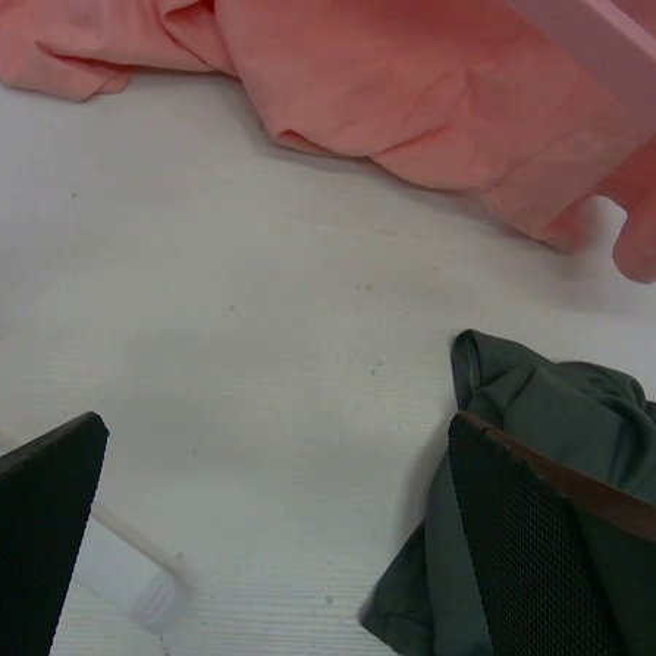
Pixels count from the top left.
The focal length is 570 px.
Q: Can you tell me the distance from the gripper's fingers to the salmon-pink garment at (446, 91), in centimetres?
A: The fingertips are 33.4 cm from the salmon-pink garment at (446, 91).
